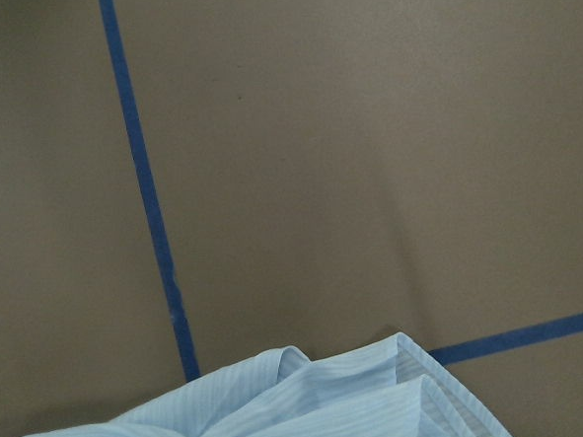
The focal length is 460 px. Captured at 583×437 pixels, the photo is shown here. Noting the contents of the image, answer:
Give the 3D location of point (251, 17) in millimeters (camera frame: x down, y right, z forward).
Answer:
(-132, -27, 298)

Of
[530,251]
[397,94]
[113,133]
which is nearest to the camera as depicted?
[530,251]

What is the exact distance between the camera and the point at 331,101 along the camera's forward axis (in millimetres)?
287

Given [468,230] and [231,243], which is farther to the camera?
[231,243]

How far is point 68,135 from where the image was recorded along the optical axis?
0.308 metres

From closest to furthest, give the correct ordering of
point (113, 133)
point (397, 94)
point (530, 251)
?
point (530, 251) < point (397, 94) < point (113, 133)

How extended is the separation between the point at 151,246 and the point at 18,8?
0.665 ft

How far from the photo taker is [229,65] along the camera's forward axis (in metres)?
0.296

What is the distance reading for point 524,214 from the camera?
0.849 ft

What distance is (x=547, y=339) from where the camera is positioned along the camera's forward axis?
0.251 m

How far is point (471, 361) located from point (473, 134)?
0.131 m

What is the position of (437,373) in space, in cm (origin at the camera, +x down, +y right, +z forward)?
(8.8, 8.2, 25.8)

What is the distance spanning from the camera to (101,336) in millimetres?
290

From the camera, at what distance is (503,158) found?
10.43 inches

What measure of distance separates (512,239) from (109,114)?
0.265m

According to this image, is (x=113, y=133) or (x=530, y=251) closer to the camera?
(x=530, y=251)

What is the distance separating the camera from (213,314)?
0.282 metres

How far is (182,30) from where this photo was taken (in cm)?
30.4

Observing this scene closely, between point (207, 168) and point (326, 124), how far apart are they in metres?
0.080

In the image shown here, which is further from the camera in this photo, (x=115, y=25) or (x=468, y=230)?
(x=115, y=25)

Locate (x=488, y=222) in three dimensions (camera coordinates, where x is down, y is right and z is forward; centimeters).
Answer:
(0.2, 11.3, 26.2)

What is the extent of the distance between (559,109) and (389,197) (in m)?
0.112
